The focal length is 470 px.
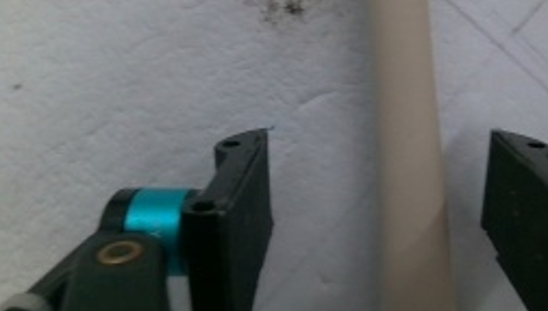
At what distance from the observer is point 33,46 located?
11.6 centimetres

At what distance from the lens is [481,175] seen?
10.5 centimetres

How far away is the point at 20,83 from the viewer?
0.12 m

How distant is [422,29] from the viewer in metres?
0.10

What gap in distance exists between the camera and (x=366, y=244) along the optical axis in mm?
106

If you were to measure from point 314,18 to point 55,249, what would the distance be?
3.11 inches

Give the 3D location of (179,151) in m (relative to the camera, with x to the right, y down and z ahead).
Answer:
(-0.021, -0.001, 0.112)

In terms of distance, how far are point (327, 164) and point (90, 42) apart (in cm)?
6.2

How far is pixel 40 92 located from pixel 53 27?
0.02 m

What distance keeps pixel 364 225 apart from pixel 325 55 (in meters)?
0.04

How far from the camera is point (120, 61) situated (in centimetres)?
11.4

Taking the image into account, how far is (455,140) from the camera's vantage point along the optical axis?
0.346ft

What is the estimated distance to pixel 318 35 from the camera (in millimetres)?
110

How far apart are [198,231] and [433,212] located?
4.6 cm

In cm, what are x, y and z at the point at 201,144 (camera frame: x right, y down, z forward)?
(-1.6, -0.3, 11.1)

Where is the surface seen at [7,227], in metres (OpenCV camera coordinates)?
(-0.059, 0.016, 0.115)

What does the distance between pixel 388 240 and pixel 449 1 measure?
0.06 m

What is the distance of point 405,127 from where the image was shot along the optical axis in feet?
0.29
